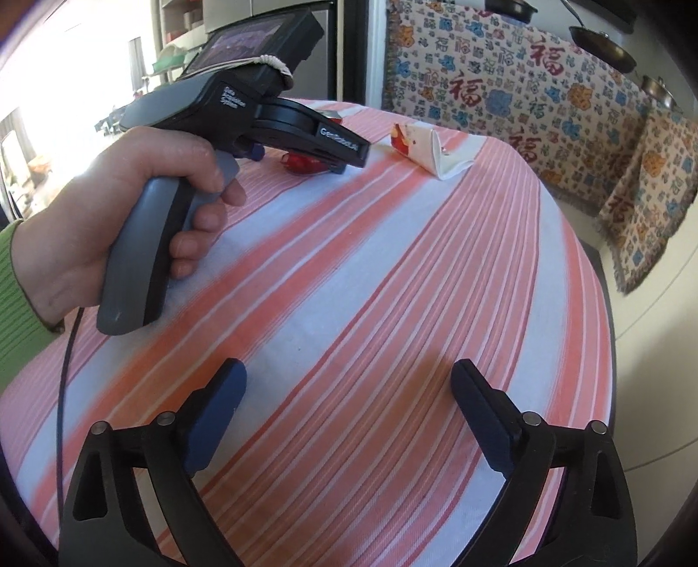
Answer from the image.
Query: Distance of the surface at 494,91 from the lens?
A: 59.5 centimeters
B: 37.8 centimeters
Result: A
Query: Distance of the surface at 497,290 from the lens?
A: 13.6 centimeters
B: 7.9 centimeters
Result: A
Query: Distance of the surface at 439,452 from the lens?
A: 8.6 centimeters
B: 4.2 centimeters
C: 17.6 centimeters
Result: A
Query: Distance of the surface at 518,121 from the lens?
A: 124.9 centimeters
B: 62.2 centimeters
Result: B
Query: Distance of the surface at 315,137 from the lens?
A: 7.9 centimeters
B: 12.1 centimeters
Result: B
